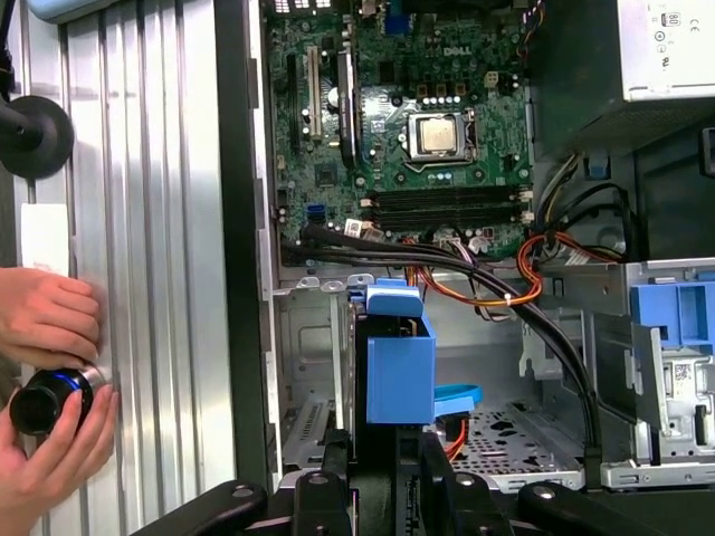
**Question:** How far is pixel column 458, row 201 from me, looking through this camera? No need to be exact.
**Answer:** Approximately 16 in.

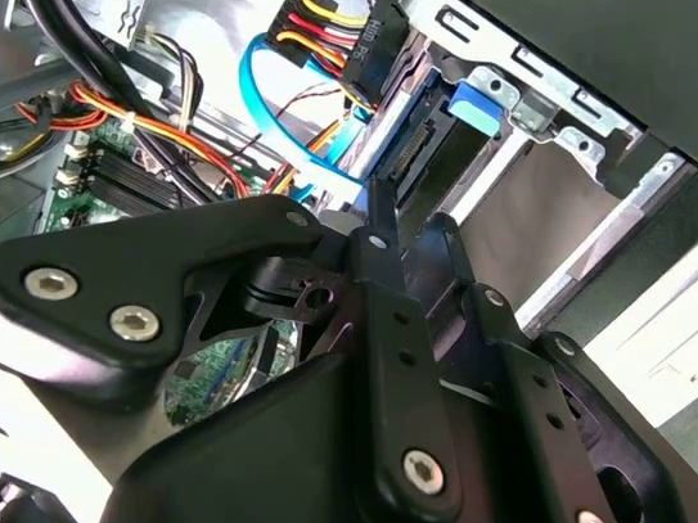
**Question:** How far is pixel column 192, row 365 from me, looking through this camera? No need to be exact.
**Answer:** Approximately 17 in.

